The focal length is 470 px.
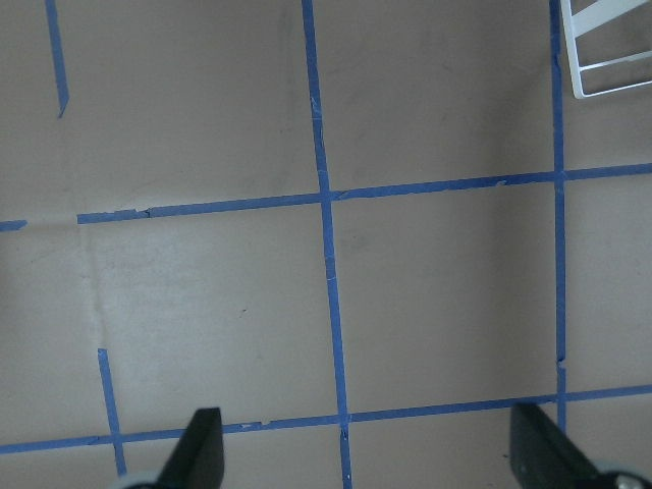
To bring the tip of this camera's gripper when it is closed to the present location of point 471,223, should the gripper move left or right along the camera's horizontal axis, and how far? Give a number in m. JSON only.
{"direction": "right", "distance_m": 0.134}

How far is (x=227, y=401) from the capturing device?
1.664ft

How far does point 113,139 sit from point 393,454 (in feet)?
1.449

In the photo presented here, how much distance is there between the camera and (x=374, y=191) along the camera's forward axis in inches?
18.79

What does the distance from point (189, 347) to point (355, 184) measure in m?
0.242

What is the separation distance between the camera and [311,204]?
479mm

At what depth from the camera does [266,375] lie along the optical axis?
1.653 ft

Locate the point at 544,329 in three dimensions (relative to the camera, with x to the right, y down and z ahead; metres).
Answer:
(0.230, 0.090, 0.502)

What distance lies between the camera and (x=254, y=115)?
1.526 ft

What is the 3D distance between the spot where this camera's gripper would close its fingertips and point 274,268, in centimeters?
33.6

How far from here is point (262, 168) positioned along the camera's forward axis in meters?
0.473

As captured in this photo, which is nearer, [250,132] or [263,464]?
[250,132]

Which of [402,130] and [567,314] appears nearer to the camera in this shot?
[402,130]

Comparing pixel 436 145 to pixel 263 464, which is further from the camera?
pixel 263 464

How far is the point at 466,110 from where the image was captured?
46.8 centimetres

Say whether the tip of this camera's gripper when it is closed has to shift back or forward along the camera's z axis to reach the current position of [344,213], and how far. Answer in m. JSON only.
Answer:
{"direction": "forward", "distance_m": 0.320}

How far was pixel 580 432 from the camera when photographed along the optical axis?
0.520 metres

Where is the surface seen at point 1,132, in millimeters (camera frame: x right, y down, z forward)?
(-321, -110, 463)

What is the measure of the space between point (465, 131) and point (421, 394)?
0.279m

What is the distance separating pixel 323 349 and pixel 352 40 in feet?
1.027

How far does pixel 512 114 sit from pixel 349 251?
0.211 m

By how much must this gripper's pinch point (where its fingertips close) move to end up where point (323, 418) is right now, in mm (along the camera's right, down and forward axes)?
(-17, 130, 352)

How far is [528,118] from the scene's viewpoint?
47.0cm

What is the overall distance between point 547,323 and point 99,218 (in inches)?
18.74

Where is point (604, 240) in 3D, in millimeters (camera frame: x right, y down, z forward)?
(286, -4, 489)
